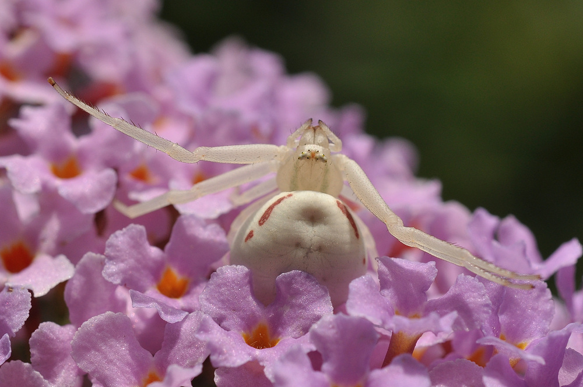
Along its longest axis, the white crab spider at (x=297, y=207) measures 2.6 cm.
